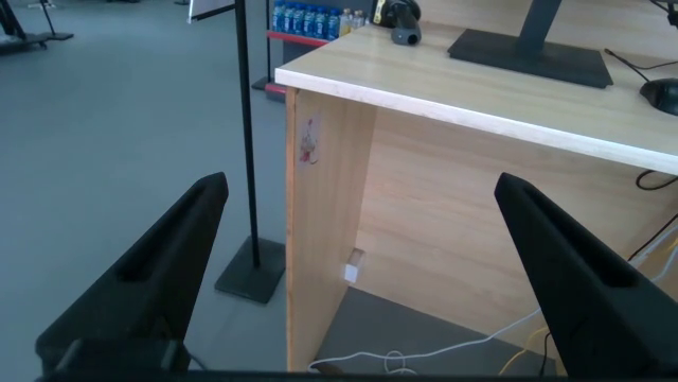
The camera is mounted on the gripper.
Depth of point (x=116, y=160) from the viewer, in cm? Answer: approx. 188.2 centimeters
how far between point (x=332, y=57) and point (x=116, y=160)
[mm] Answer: approx. 1848 millimeters
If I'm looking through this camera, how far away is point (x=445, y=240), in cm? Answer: approx. 95.3 centimeters
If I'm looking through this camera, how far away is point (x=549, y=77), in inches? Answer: approx. 18.0 inches
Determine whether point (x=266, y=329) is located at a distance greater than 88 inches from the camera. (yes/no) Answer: no
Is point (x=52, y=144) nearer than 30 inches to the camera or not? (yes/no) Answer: no
